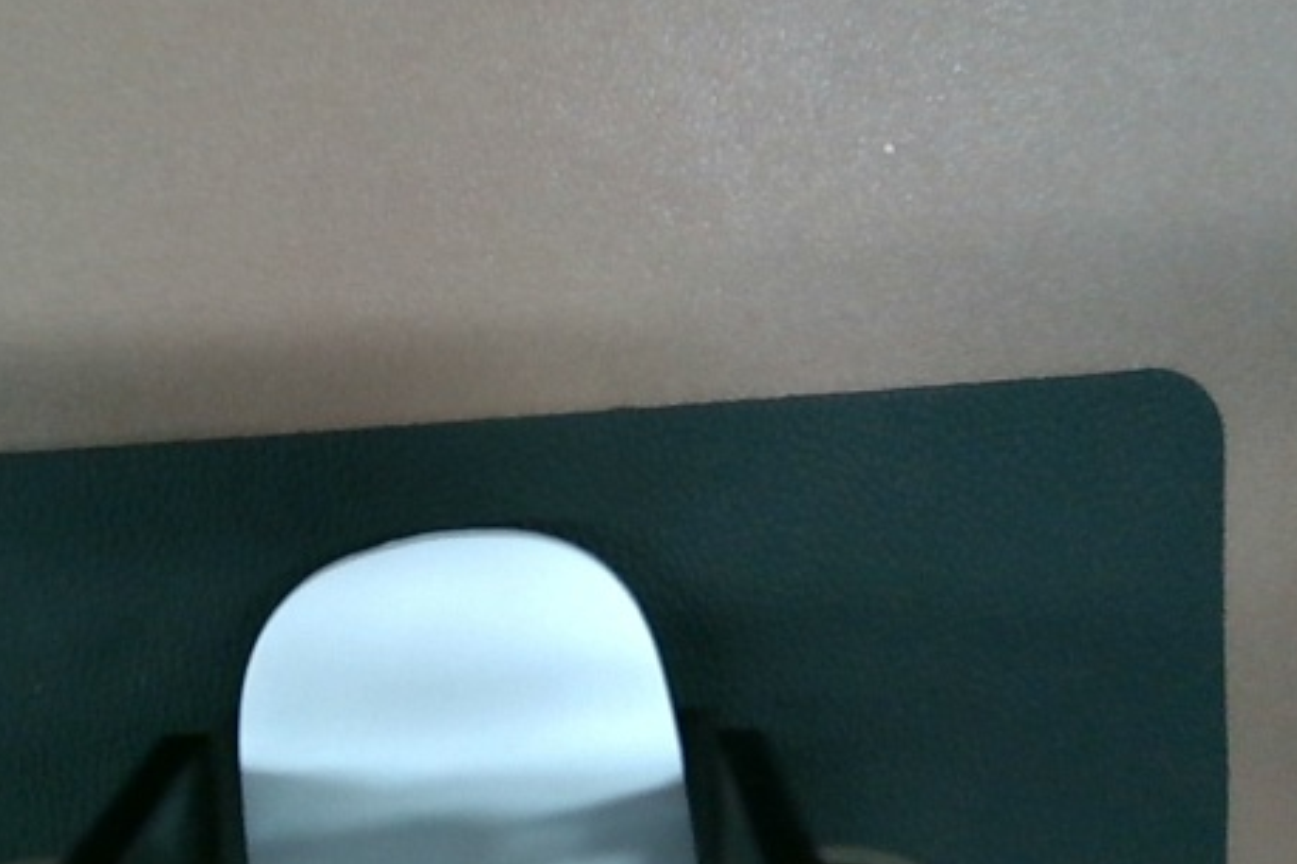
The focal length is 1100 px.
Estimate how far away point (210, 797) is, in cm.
15.0
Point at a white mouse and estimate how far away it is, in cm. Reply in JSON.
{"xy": [457, 715], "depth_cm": 14.6}
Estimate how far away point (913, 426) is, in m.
0.156
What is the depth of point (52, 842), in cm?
15.8
